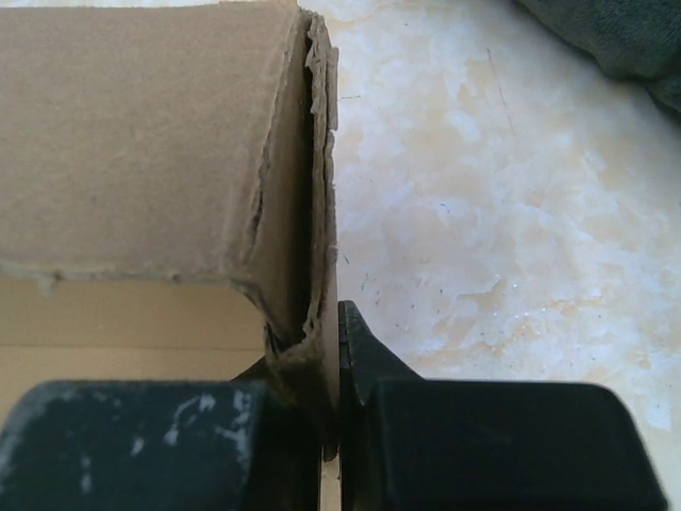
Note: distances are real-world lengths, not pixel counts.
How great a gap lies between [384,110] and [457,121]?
1.80 inches

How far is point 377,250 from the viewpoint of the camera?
23.8 centimetres

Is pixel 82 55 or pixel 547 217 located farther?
pixel 547 217

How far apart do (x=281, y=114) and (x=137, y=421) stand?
5.0 centimetres

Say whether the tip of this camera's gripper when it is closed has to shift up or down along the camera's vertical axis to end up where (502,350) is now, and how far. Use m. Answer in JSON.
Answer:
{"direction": "down", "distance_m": 0.028}

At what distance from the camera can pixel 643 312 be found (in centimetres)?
22.2

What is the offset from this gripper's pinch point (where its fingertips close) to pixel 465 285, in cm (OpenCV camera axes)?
(7.3, -0.5, 8.1)

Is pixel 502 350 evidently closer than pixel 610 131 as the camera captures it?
Yes

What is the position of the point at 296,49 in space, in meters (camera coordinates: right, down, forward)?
(-0.008, -0.038, 0.075)

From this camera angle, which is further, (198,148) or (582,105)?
(582,105)

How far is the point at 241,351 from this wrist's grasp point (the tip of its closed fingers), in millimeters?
78

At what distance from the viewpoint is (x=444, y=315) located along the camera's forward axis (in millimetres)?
226

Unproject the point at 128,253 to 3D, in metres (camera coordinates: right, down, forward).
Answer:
(-0.026, -0.001, 0.051)

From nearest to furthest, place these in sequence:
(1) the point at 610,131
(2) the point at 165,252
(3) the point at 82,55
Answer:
1. (2) the point at 165,252
2. (3) the point at 82,55
3. (1) the point at 610,131

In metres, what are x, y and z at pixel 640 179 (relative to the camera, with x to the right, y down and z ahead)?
(0.177, -0.047, 0.243)

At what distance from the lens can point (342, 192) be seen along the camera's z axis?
0.816ft

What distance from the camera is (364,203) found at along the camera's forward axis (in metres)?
0.246

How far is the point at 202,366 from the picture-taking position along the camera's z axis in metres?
0.209

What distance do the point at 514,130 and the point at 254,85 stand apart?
0.753 ft

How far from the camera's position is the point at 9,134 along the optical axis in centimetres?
6.2

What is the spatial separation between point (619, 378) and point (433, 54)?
0.221 m

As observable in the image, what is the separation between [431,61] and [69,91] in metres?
0.251

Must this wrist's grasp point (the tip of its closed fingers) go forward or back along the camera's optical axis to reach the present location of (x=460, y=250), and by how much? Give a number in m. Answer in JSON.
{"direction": "forward", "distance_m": 0.087}

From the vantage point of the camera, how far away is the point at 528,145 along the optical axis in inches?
9.93

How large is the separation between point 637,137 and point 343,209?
0.185 m

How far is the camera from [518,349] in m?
0.220

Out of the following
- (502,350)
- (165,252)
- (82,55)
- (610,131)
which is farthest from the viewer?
(610,131)
